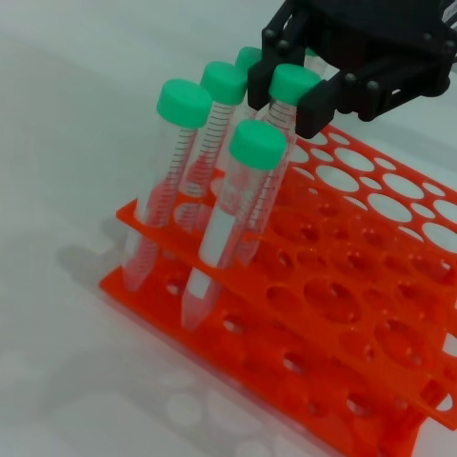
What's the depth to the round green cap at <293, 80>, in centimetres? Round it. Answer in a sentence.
The z-distance from the camera to the round green cap at <293, 80> is 24 centimetres.

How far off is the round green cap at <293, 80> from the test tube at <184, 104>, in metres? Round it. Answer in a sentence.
The segment joining the test tube at <184, 104> and the round green cap at <293, 80> has a length of 0.05 metres.

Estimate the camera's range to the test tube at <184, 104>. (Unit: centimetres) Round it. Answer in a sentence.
In camera coordinates, the test tube at <184, 104> has a depth of 22 centimetres.

